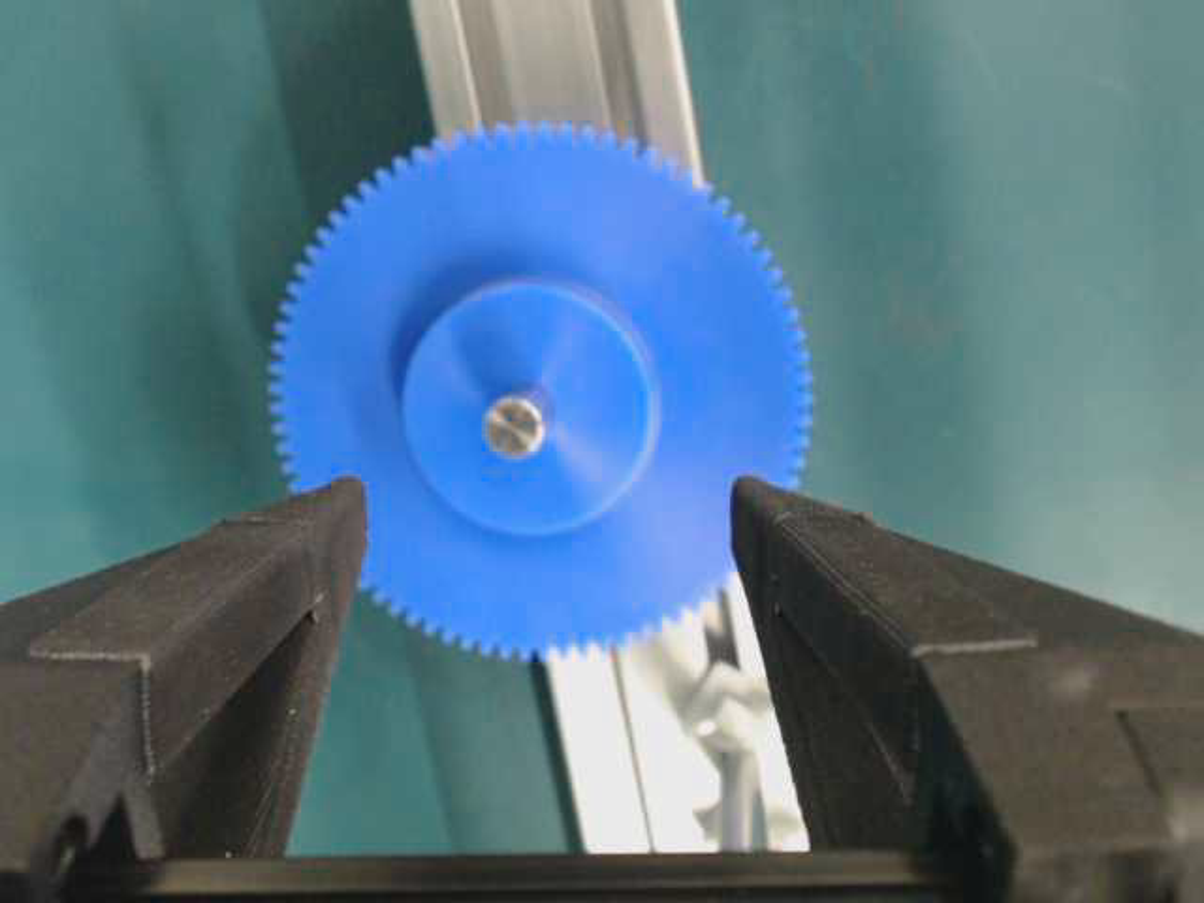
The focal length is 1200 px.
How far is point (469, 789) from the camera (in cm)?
35.3
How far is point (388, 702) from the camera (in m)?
0.351
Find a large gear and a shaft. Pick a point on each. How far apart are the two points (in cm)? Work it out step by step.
Large gear: at (540, 392), depth ~ 25.9 cm
Shaft: at (514, 427), depth ~ 24.7 cm
Difference across the image ~ 0.9 cm
Depth difference = 25.9 - 24.7 = 1.2 cm
Total distance = sqrt(difference across the image**2 + depth difference**2) = sqrt(0.9**2 + 1.2**2) = 1.5 cm
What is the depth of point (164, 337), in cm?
33.6
